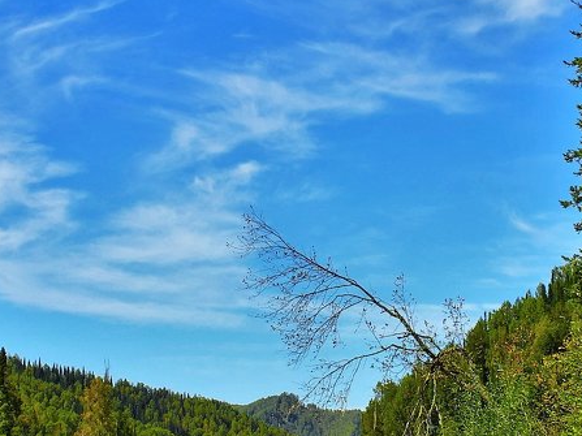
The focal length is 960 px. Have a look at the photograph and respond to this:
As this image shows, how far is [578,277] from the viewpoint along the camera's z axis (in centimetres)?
3012

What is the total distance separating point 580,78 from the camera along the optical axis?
30047mm

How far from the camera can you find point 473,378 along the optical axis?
2047cm

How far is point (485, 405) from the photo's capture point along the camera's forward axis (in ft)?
66.9

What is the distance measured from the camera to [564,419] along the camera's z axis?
19.8 m

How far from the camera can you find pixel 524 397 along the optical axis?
19.5 m

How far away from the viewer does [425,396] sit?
22009mm

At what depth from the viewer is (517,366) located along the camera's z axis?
68.4 feet
